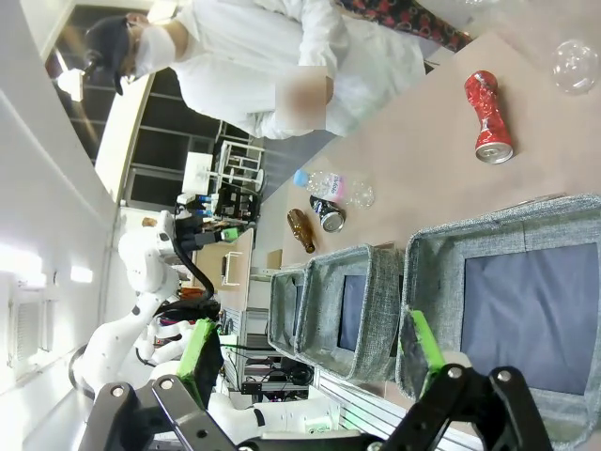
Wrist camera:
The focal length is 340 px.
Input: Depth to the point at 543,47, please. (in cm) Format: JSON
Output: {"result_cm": 32}
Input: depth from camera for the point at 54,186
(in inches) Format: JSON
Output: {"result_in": 103}
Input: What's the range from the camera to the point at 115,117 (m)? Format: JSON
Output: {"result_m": 4.56}
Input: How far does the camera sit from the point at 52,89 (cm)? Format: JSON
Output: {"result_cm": 210}
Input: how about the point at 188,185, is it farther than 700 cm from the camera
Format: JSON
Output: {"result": false}
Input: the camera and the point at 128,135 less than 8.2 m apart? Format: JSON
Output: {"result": true}
